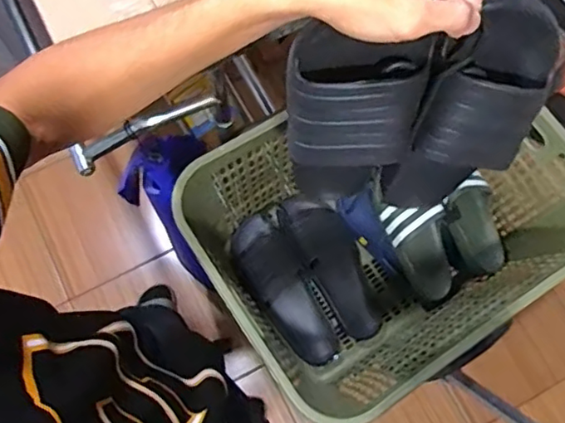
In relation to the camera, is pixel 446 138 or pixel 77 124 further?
pixel 446 138

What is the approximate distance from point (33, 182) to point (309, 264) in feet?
3.320

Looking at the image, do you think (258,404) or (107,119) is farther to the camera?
(258,404)

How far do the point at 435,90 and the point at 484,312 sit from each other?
1.587 feet

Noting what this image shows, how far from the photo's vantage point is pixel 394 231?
99.0cm

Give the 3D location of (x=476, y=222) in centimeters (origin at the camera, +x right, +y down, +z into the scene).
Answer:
(34.6, 2.0, 103.6)

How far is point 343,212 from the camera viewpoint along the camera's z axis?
1.084 meters

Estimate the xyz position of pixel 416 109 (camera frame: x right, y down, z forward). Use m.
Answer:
(0.107, -0.081, 0.464)

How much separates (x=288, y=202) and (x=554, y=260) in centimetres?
46.2

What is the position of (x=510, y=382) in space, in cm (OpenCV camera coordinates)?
(62.0, 46.6, 157.7)

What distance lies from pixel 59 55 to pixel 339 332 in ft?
2.535

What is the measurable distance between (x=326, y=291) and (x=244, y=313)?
0.276 meters

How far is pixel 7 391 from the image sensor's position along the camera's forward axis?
0.289 meters

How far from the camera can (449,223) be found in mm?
1006

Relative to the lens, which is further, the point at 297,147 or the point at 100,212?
the point at 100,212

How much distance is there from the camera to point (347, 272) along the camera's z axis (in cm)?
104.0

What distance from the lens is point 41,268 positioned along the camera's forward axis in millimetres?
1684

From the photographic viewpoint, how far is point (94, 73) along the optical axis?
399 mm

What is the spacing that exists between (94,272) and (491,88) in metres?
1.455

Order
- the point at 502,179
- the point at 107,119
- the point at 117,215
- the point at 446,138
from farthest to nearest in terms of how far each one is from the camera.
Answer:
the point at 117,215, the point at 502,179, the point at 446,138, the point at 107,119

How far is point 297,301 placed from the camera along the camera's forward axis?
1.034 metres

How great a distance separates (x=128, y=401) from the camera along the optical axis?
397mm

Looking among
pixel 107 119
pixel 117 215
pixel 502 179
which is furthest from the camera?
pixel 117 215
